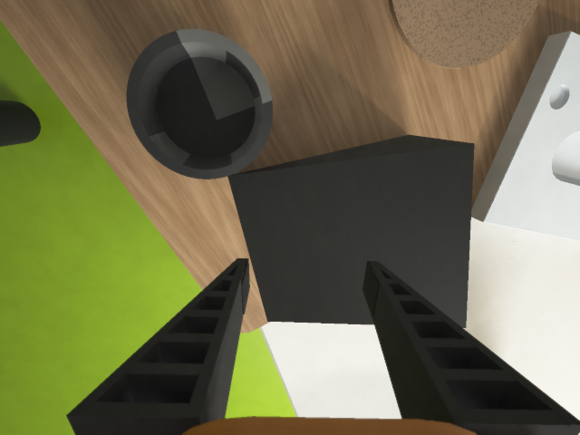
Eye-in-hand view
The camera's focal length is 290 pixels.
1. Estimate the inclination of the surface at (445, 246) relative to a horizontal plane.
25 degrees
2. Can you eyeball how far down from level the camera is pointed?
68 degrees
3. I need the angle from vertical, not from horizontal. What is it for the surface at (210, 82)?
90 degrees
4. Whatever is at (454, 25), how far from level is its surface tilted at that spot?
0 degrees
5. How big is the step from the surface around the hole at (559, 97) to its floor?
3 mm
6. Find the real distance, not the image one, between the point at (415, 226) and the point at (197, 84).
143 mm
